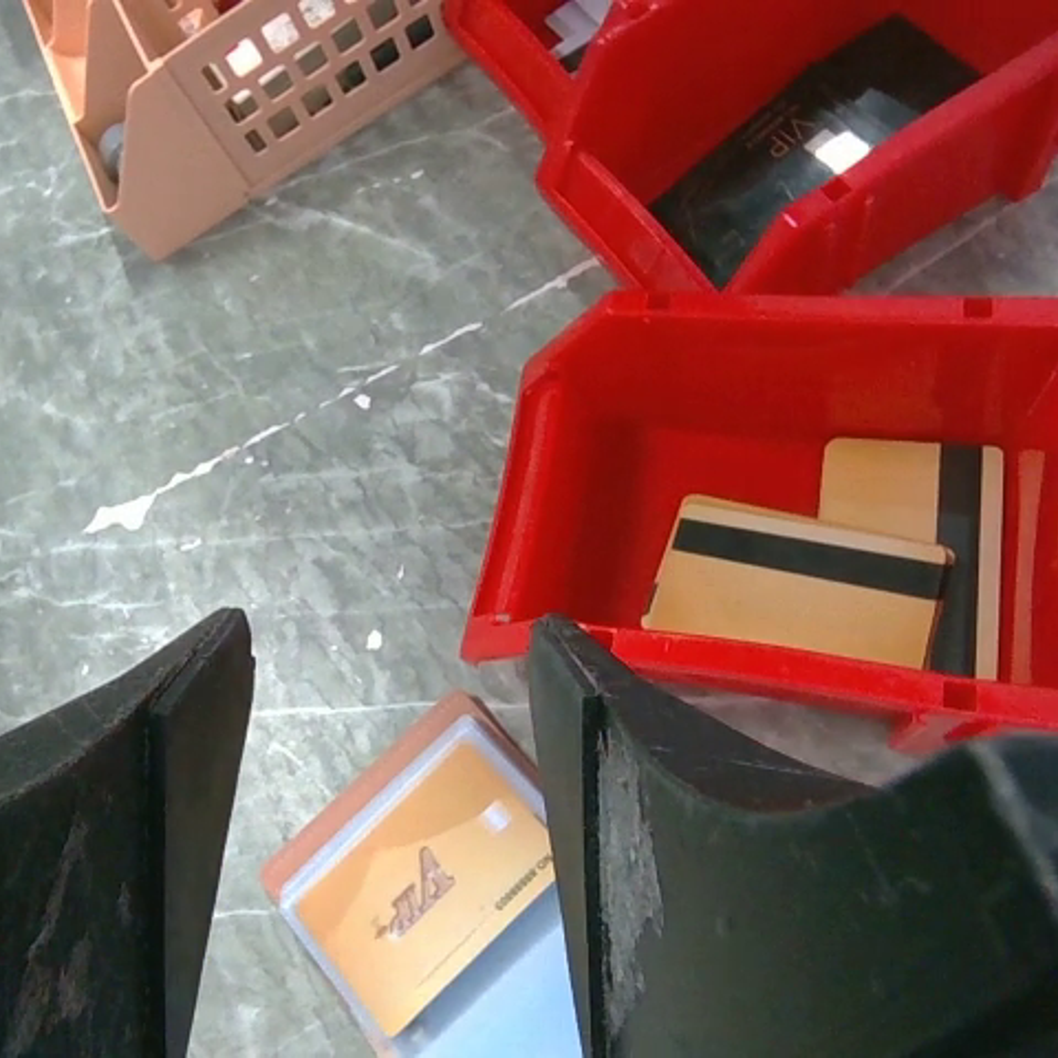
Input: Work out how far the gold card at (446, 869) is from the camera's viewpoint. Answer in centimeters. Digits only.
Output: 29.6
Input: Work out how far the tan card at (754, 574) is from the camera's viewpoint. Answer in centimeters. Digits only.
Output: 30.0
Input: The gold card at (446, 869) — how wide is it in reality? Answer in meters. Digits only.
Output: 0.054
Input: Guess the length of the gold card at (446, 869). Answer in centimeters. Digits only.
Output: 8.5
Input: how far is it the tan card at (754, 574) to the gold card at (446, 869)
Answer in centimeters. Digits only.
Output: 14.7
